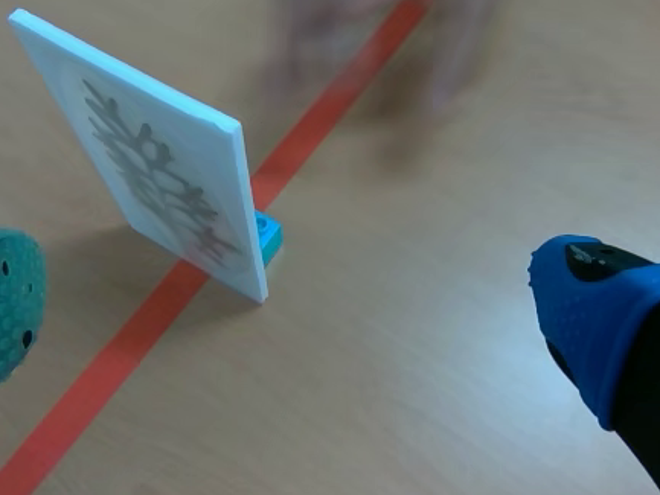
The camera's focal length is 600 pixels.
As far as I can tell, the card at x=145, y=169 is 9.8 inches from the camera.
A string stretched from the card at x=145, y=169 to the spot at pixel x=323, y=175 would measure 5.1 inches.
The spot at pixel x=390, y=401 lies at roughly 11.8 inches from the camera.
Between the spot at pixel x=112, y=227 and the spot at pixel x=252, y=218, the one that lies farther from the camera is the spot at pixel x=112, y=227.
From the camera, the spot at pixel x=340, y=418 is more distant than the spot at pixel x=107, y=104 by 3.1 inches.
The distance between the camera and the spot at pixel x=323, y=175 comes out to 14.0 inches.
